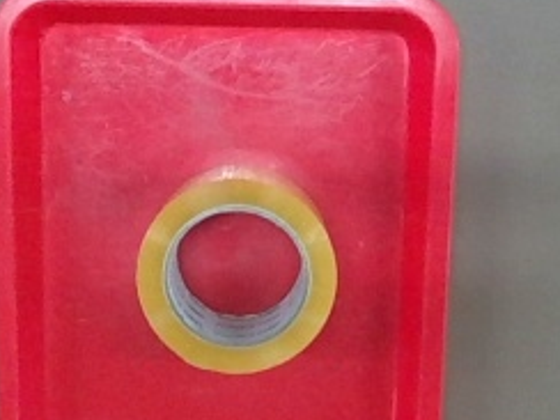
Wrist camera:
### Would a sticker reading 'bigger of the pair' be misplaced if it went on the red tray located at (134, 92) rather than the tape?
no

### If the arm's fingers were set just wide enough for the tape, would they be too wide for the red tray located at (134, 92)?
no

